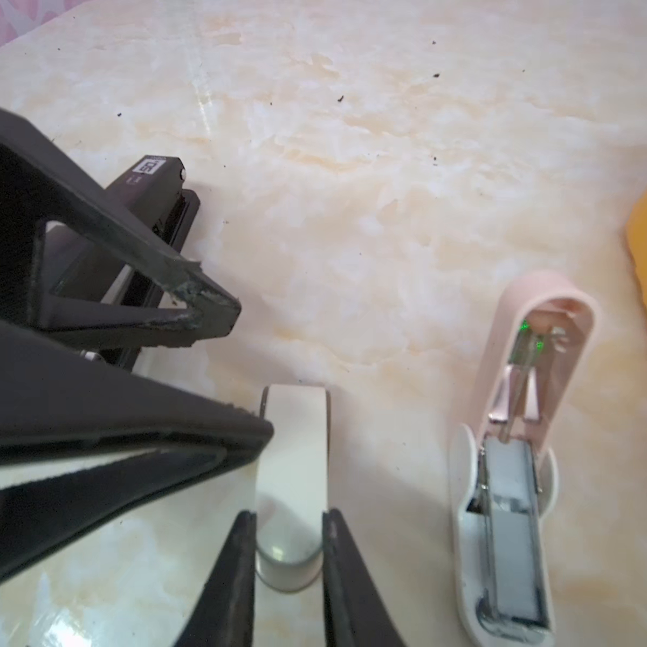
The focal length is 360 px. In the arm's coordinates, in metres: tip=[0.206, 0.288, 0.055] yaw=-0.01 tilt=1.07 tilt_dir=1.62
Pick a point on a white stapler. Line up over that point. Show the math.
White stapler: pixel (294, 448)
Where the gripper would land: (284, 532)
Error right in the image ≈ 0.002 m
Error up in the image ≈ 0.023 m
Image right, in the arm's axes = (cos(yaw), sin(yaw)) = (cos(-0.01), sin(-0.01)) = (1.000, -0.010)
Image up, in the arm's axes = (-sin(yaw), cos(yaw)) = (0.010, 1.000)
Move = error right × image right + error up × image up = 0.002 × (1.000, -0.010) + 0.023 × (0.010, 1.000) = (0.002, 0.023) m
Target = tip + move = (0.206, 0.288) + (0.002, 0.023) = (0.208, 0.311) m
Distance to move = √(0.002² + 0.023²) = 0.023 m
Lined up already (within 0.02 m)? 0.023 ≥ 0.02, so no
